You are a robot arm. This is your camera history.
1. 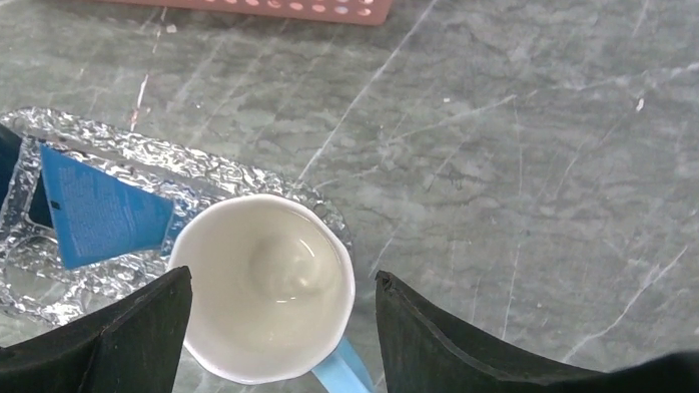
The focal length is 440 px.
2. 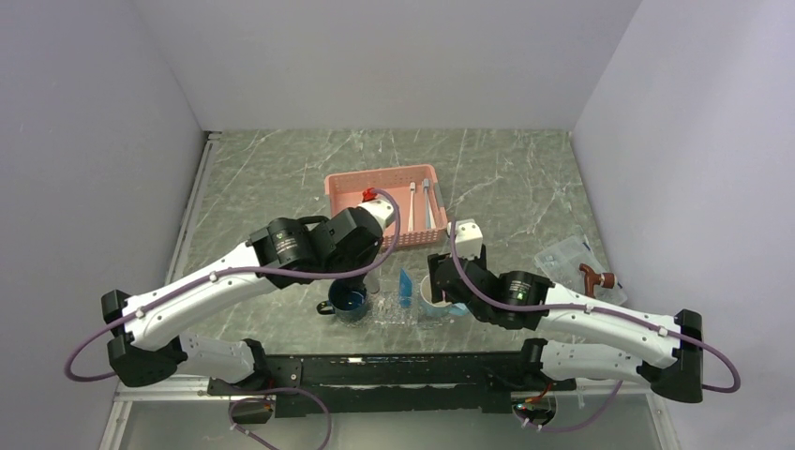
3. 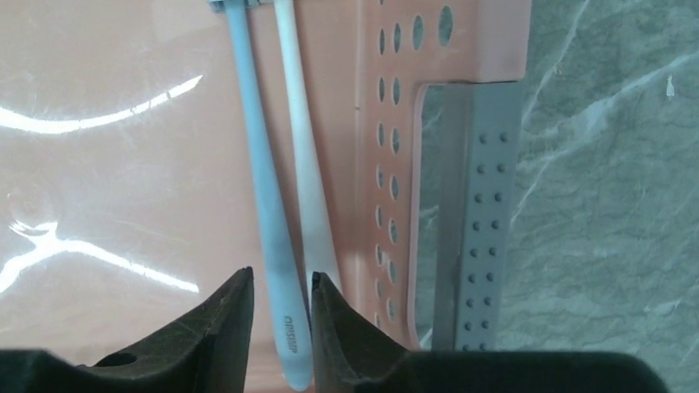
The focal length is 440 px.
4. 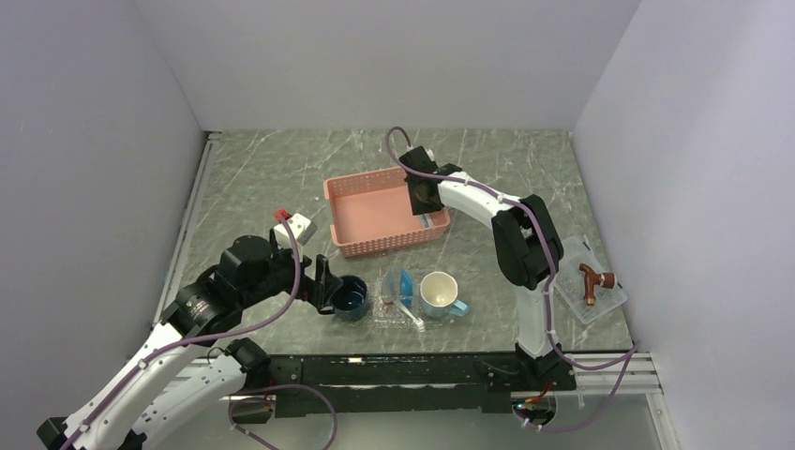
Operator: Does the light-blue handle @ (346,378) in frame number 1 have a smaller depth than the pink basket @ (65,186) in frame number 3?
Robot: no
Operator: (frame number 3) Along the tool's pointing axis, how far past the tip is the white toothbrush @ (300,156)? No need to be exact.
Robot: 4 centimetres
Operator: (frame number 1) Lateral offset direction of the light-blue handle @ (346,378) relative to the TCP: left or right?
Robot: right
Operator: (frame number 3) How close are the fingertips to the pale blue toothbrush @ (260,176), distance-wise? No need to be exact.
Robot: 4 centimetres
